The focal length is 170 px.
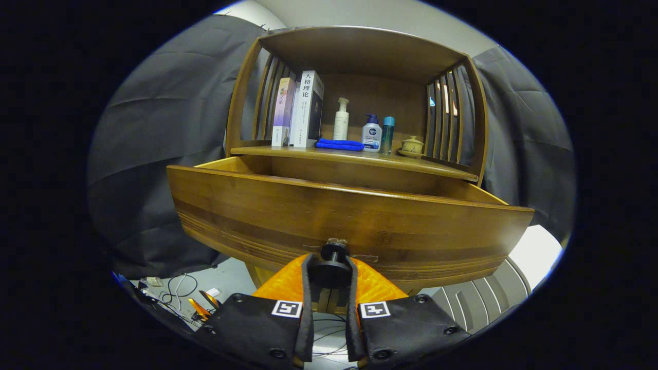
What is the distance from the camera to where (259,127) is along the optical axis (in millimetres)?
424

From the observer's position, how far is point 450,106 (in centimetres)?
32.6

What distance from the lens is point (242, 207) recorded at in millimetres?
150

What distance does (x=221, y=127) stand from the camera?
671mm

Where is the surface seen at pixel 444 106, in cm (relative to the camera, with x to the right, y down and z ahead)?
(34.4, -30.0, 36.4)

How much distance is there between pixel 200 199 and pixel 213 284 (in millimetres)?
868

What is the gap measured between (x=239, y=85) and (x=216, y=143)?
569mm

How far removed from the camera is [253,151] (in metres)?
0.300

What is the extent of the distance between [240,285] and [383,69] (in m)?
1.288

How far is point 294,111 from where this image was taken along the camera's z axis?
0.422 meters

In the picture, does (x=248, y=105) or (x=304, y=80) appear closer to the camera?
(x=304, y=80)

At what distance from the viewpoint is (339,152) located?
337mm

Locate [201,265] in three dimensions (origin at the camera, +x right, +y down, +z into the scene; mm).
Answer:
(-763, 490, 656)

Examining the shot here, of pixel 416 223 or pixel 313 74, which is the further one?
pixel 313 74

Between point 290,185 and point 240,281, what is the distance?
91.8 cm

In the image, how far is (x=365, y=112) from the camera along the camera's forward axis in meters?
0.550

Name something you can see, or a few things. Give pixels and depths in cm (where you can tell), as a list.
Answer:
- countertop [437, 167]: 29.1 cm
- lidded cup [412, 146]: 47.2 cm
- white pump bottle [341, 121]: 47.6 cm
- folded blue cloth [339, 145]: 44.3 cm
- round dark knob [334, 257]
- small white bottle [371, 134]: 46.9 cm

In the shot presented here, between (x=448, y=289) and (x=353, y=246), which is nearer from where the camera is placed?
(x=353, y=246)
